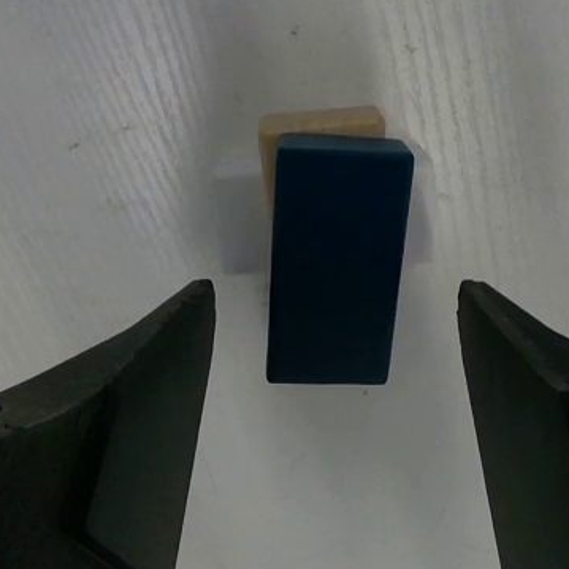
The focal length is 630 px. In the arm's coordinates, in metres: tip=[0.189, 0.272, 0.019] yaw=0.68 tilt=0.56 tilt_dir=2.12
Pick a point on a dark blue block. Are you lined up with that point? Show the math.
Dark blue block: at (343, 187)
Spot straight below the gripper: (341, 279)
Error right in the picture ≈ 0.000 m
Error up in the picture ≈ 0.026 m
Picture right, in the arm's axes = (cos(yaw), sin(yaw)) = (cos(0.68), sin(0.68)) = (0.778, 0.629)
Picture up, in the arm's axes = (-sin(yaw), cos(yaw)) = (-0.629, 0.778)
Move = error right · picture right + error up · picture up = 0.000 · (0.778, 0.629) + 0.026 · (-0.629, 0.778) = (-0.016, 0.020) m
Target = tip + move = (0.189, 0.272) + (-0.016, 0.020) = (0.173, 0.292) m
Length of the move = √((-0.016)² + 0.020²) = 0.026 m
Lined up (within 0.02 m)? 0.026 ≥ 0.02, so no
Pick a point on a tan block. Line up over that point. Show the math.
Tan block: at (346, 122)
Spot straight below the gripper: (341, 279)
Error right in the picture ≈ 0.004 m
Error up in the picture ≈ 0.032 m
Picture right, in the arm's axes = (cos(yaw), sin(yaw)) = (cos(0.68), sin(0.68)) = (0.778, 0.629)
Picture up, in the arm's axes = (-sin(yaw), cos(yaw)) = (-0.629, 0.778)
Move = error right · picture right + error up · picture up = 0.004 · (0.778, 0.629) + 0.032 · (-0.629, 0.778) = (-0.017, 0.027) m
Target = tip + move = (0.189, 0.272) + (-0.017, 0.027) = (0.172, 0.299) m
Length of the move = √((-0.017)² + 0.027²) = 0.032 m
Lined up to begin with (within 0.02 m)? 0.032 ≥ 0.02, so no
